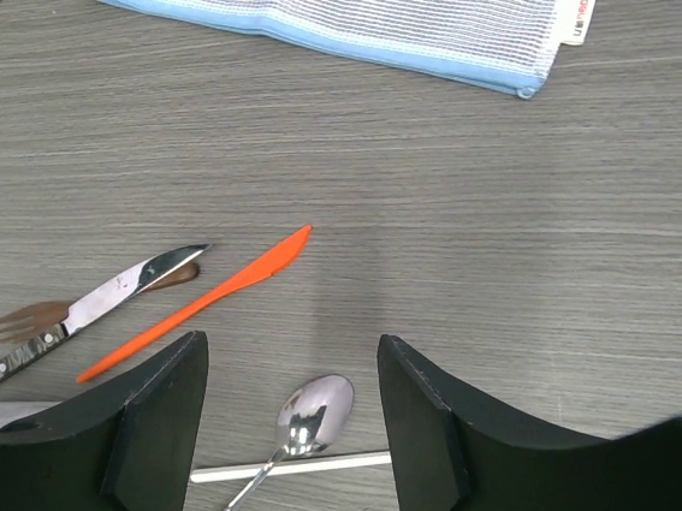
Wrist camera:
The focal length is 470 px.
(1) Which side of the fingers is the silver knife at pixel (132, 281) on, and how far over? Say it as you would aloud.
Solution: four inches left
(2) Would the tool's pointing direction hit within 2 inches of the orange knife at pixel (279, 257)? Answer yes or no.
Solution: no
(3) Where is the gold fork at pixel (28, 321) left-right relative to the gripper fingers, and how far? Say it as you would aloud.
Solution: seven inches left
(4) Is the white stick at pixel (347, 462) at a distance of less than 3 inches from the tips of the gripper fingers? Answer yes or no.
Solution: no
